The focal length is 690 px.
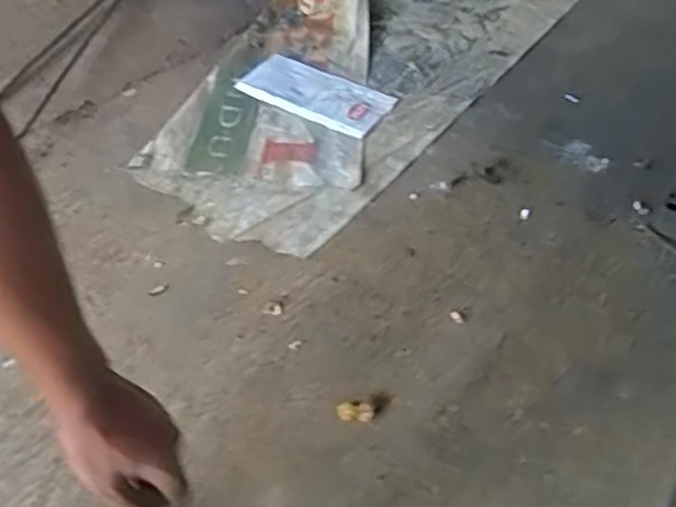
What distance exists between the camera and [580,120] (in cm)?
160.1

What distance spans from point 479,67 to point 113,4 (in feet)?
3.205

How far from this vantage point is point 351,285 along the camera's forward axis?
4.155 feet

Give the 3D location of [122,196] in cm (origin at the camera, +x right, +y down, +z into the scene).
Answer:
(-43.6, -11.5, 142.1)

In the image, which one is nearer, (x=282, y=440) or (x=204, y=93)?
(x=282, y=440)

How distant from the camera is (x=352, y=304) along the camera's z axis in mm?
1232

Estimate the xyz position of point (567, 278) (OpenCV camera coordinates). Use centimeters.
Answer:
(42.0, 4.7, 125.4)

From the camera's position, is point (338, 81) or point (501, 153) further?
point (338, 81)

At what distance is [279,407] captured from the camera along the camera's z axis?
1094 mm

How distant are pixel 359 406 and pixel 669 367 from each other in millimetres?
517

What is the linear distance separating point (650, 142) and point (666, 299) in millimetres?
450

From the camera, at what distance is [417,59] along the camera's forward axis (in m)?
1.771

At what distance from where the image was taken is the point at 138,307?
1235 mm

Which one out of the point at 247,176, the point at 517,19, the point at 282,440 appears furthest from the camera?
the point at 517,19

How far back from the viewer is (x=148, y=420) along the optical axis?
0.524 meters

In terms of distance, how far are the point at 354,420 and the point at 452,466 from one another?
16.0cm

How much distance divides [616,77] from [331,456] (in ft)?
4.114

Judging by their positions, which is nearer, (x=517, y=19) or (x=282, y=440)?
(x=282, y=440)

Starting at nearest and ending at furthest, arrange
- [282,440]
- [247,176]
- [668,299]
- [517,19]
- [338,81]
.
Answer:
1. [282,440]
2. [668,299]
3. [247,176]
4. [338,81]
5. [517,19]

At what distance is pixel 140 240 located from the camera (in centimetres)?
134.1

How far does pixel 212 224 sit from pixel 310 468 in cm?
54.8

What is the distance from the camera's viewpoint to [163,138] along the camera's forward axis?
1545 mm

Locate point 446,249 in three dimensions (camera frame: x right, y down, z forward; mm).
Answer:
(206, -8, 1315)
